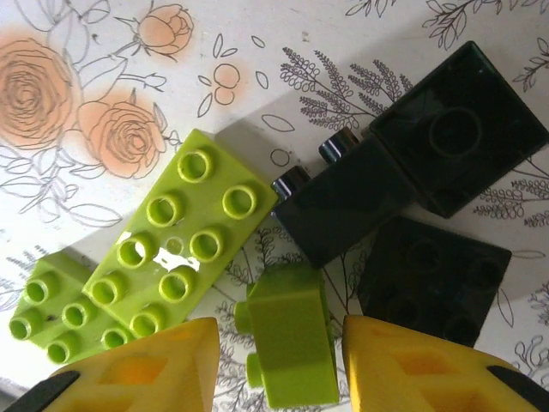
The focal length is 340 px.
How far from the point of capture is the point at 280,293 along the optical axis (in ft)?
0.281

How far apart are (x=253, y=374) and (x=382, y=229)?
0.199 ft

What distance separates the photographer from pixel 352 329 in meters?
0.082

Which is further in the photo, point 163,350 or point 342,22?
point 342,22

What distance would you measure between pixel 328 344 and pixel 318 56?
8.6 centimetres

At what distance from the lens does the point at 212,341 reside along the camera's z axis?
0.281 feet

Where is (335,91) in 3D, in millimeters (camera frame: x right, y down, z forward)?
(19, -37, 107)

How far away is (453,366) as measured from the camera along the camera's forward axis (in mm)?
64

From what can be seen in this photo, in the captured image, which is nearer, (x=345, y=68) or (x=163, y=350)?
(x=163, y=350)

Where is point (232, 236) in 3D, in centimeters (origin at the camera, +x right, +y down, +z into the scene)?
(-1.3, 0.9, 9.7)

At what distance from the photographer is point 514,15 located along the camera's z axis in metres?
0.099

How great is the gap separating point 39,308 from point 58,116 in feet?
0.226

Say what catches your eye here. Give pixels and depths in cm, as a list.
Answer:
- small green brick (287, 342): 8.5 cm
- flat green plate (176, 245): 10.0 cm

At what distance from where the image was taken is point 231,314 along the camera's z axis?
0.120 meters

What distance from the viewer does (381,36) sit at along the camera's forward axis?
10.4cm

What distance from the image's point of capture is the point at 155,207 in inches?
3.80
